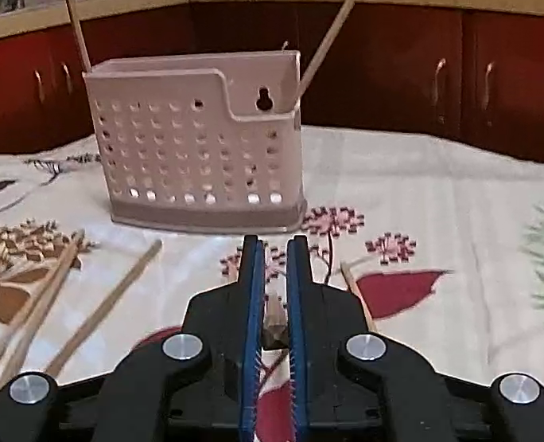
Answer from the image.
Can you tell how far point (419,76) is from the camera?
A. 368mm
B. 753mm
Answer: B
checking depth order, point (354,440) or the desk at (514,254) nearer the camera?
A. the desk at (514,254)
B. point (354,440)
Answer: B
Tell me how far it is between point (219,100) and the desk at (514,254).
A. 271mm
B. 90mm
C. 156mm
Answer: A
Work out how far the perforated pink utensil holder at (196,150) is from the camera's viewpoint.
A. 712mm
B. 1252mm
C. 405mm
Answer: C
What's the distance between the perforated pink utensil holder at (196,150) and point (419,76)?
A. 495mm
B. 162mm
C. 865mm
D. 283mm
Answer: A
